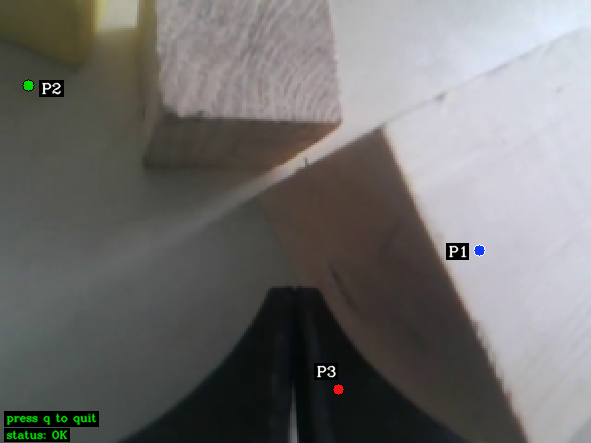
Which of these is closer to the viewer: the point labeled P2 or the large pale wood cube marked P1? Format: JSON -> {"estimate": "large pale wood cube marked P1"}
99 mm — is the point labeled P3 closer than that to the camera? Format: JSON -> {"estimate": true}
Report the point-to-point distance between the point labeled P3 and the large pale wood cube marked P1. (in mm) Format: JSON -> {"estimate_mm": 46}
